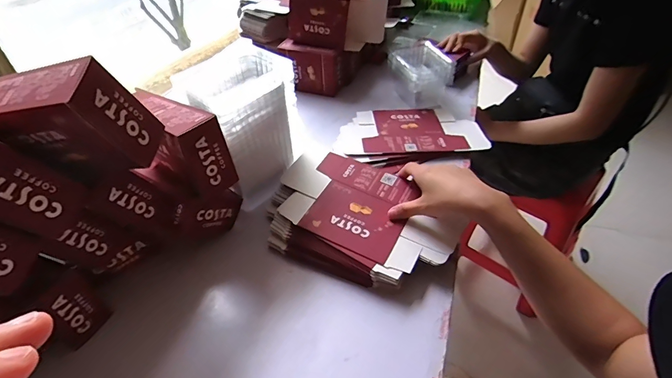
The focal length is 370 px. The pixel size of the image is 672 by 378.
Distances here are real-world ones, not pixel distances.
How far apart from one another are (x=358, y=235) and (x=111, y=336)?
0.303 m

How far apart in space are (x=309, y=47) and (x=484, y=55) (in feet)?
1.283

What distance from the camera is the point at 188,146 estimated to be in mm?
388

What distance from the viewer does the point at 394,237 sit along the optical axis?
0.450 metres

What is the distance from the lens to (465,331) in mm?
1133

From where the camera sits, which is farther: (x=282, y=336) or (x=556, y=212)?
(x=556, y=212)

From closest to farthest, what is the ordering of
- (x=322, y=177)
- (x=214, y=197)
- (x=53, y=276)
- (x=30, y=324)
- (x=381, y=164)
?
1. (x=30, y=324)
2. (x=53, y=276)
3. (x=214, y=197)
4. (x=322, y=177)
5. (x=381, y=164)

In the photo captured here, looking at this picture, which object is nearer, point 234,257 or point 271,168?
point 234,257

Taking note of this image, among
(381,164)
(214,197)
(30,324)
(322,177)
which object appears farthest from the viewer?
(381,164)

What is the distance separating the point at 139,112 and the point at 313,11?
48.0 centimetres

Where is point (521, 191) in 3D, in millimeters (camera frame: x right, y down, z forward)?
(476, 7, 949)

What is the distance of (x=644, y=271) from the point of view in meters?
1.186

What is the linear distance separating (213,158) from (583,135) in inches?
30.82

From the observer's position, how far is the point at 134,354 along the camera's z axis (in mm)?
402

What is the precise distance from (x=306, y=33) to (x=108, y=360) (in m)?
0.628

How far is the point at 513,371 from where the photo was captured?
1053 mm

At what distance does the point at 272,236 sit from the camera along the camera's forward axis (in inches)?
19.05

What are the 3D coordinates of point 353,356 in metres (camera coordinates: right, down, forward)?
(0.018, 0.173, 0.381)

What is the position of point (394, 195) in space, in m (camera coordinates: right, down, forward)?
(0.077, 0.009, 0.491)

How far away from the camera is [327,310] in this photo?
0.419 metres

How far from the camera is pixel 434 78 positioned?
693 millimetres

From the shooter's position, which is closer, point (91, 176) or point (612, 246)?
point (91, 176)

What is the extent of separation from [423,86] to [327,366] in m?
0.523
